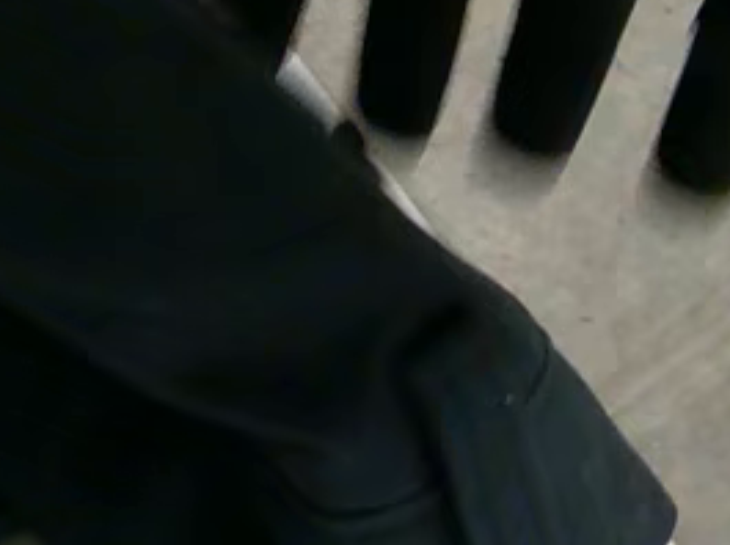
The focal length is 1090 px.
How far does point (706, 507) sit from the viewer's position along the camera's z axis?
591 millimetres

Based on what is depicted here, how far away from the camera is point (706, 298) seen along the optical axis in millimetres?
613

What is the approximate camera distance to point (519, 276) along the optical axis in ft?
2.196

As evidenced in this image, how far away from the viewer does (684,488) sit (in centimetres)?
59.8

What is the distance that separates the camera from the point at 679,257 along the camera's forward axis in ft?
2.051

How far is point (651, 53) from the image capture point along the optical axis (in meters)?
0.654

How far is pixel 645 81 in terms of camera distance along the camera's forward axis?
2.143 feet

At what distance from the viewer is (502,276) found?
67.5 cm

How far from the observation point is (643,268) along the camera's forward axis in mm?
633
